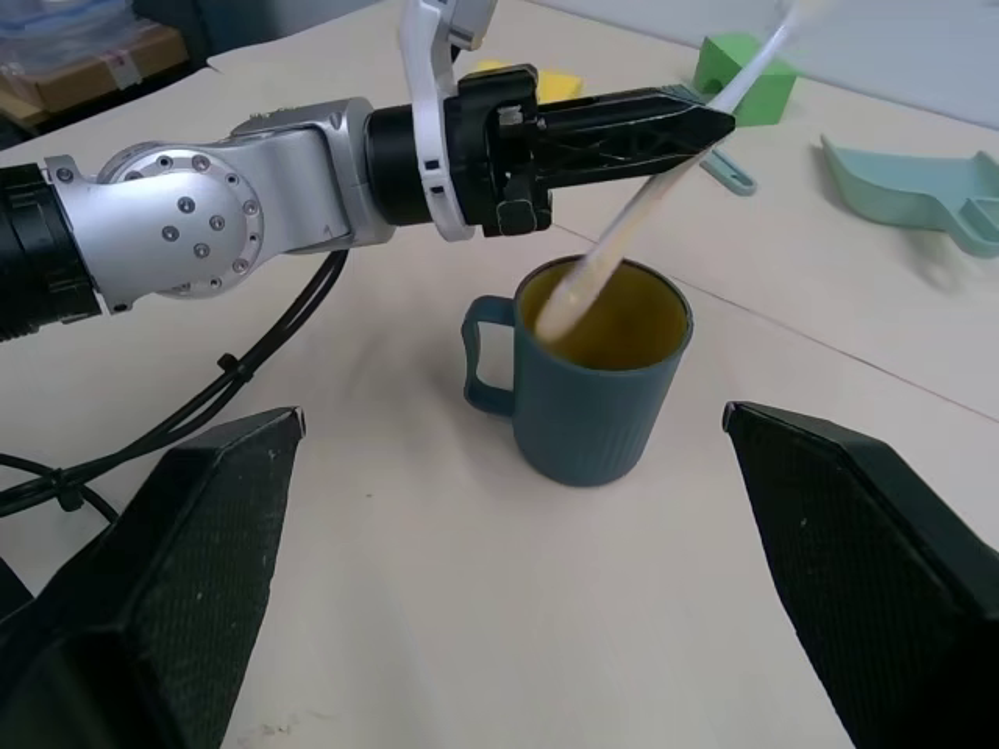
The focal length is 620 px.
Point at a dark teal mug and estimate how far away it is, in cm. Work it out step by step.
Location: (584, 401)
Edge pixels: (465, 316), (662, 399)
Size in the image = √((662 − 465)² + (399 − 316)²) = 214 px
Actual size ≈ 9.5 cm
Depth = focal length × actual size ÷ size in the image = 620 × 9.5 ÷ 214 = 27.5 cm
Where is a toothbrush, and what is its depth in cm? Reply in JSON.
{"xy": [578, 292], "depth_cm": 26.3}
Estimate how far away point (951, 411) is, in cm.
35.2
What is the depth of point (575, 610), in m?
0.27
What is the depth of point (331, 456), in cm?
32.9
